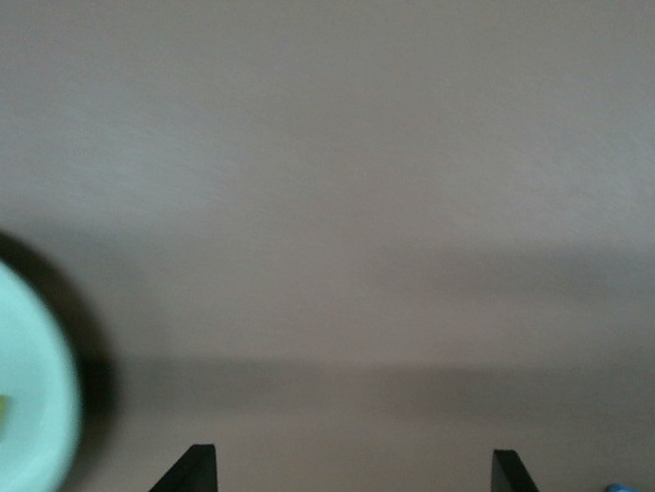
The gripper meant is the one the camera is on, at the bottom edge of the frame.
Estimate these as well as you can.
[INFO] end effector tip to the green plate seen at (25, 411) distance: 236 millimetres
